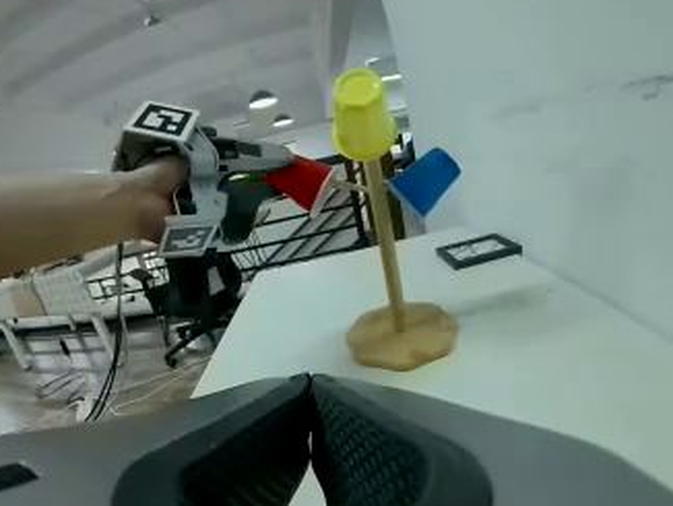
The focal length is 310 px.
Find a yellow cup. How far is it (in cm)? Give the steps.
Location: (364, 124)
Edges: (335, 114), (389, 114)
Size in pixels = 389 − 335 = 54 px
Physical size ≈ 5.3 cm
Distance = focal length × physical size / size in pixels = 310 × 5.3 / 54 = 30.4 cm
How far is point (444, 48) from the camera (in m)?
0.702
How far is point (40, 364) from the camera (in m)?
2.059
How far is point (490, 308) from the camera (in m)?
0.427
